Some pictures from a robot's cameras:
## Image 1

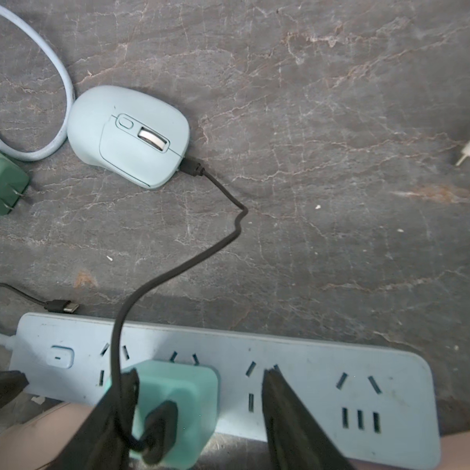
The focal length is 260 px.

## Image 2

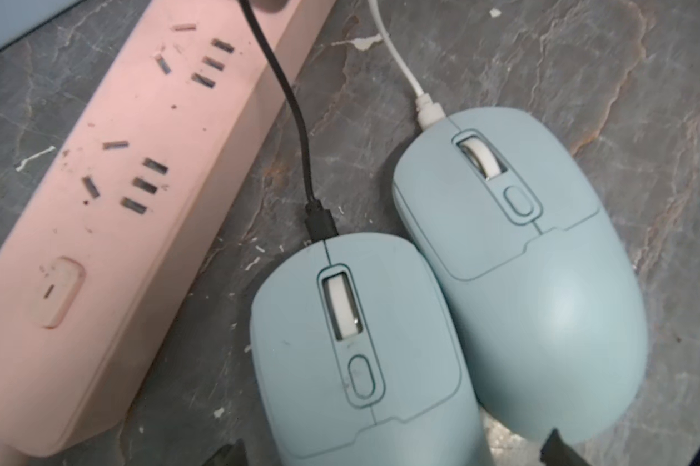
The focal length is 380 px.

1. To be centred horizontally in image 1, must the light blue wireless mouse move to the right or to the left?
right
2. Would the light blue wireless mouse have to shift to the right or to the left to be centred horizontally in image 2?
left
